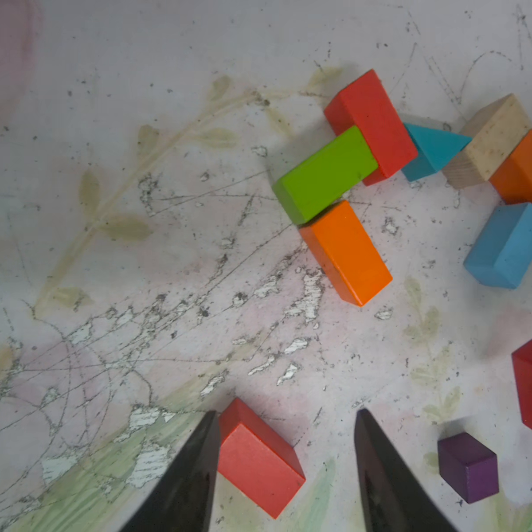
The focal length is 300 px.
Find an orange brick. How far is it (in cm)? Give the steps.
Location: (336, 237)
Edge pixels: (322, 214), (372, 296)
Size in pixels = sqrt((372 - 322)^2 + (296 - 214)^2) = 96 px
Physical size ≈ 6.0 cm
Depth = focal length * physical size / size in pixels = 300 * 6.0 / 96 = 18.8 cm
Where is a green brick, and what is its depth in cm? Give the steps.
Location: (327, 174)
Edge pixels: (311, 155), (340, 195)
Size in pixels = sqrt((340 - 311)^2 + (195 - 155)^2) = 49 px
Physical size ≈ 2.9 cm
Depth = focal length * physical size / size in pixels = 300 * 2.9 / 49 = 17.8 cm
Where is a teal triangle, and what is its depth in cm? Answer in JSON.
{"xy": [440, 145], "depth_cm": 20.4}
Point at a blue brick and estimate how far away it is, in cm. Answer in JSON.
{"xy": [510, 239], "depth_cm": 22.3}
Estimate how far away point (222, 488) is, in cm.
20.5
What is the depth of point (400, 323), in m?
0.235
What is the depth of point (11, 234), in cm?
17.1
